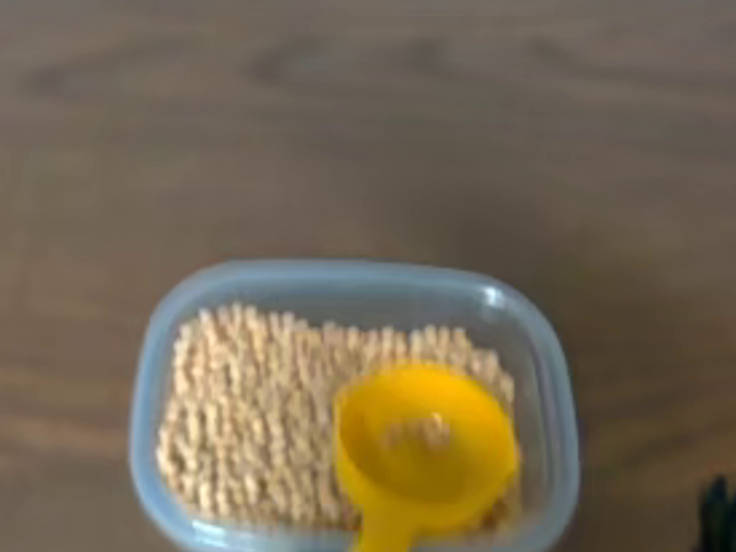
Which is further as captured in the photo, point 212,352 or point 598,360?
point 598,360

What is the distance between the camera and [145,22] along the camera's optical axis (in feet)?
1.756

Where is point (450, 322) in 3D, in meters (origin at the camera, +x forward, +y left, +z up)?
(0.361, -0.032, -0.019)

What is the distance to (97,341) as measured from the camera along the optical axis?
404 millimetres

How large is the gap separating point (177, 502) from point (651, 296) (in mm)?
269

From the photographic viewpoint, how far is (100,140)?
0.477 meters

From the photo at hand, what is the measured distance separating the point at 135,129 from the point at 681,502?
0.333 meters

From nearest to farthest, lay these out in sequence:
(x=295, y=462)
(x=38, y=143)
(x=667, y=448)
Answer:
(x=295, y=462) → (x=667, y=448) → (x=38, y=143)

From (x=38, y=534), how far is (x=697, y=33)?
18.95 inches

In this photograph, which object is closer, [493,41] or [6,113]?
[6,113]

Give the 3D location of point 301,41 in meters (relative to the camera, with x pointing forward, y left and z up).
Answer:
(0.537, 0.043, 0.144)

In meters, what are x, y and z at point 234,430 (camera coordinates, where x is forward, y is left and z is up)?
(0.330, 0.052, -0.059)

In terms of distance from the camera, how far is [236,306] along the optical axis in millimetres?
350

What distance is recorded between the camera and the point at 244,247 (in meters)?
0.444

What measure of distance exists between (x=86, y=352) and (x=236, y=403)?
4.12 inches

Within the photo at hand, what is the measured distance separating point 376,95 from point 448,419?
0.779 ft

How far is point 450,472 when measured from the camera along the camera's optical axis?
1.079ft

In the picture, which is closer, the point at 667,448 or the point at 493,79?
the point at 667,448

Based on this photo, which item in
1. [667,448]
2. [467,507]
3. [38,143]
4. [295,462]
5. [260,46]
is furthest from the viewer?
[260,46]

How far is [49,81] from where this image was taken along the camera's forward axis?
50.0 centimetres

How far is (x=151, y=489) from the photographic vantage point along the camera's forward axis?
0.963 ft

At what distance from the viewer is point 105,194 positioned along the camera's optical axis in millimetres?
455

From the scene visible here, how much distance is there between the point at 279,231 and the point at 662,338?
0.633 feet
